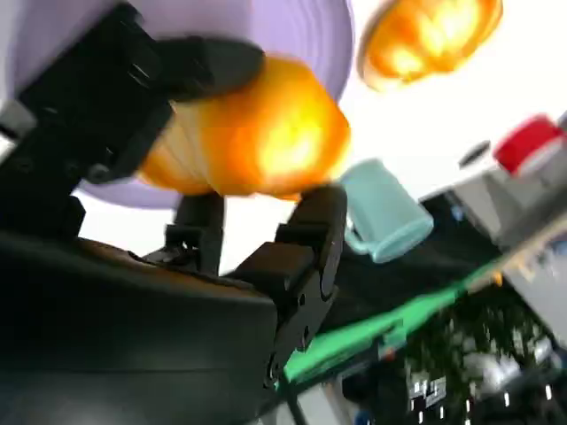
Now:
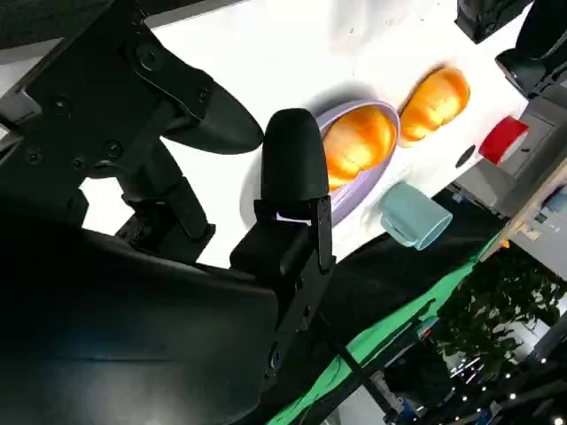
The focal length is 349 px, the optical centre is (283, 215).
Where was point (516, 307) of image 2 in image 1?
[492, 341]
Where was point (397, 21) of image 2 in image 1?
out of view
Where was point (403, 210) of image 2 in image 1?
[366, 198]
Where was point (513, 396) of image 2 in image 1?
[467, 422]
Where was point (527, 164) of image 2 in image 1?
[540, 196]
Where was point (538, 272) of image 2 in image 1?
[522, 310]
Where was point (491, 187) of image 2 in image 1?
[495, 209]
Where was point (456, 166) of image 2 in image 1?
[460, 165]
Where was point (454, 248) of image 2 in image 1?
[438, 268]
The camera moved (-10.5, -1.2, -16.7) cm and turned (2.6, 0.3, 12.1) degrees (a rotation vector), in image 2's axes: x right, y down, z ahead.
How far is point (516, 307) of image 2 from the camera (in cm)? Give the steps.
In image 1: (492, 341)
Lens distortion: small
Corrected for the turn = (492, 341) rotated by (-2.6, -0.3, -12.1) degrees = (516, 311)
Parallax in y = 311 − 307 = 4 px, too small to triangulate
Estimated depth ≈ 346.1 cm
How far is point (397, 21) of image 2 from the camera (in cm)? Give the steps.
In image 1: out of view, so can't triangulate
Estimated depth ≈ 30.3 cm
